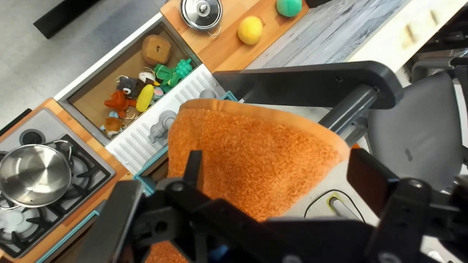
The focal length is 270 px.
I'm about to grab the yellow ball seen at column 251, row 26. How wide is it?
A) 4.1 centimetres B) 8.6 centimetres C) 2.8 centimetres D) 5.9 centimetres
D
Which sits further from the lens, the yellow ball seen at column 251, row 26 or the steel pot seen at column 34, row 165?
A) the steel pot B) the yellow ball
B
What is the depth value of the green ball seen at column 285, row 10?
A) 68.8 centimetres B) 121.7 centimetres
A
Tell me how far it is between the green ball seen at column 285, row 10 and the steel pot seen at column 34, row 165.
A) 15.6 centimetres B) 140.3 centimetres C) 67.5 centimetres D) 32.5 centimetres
C
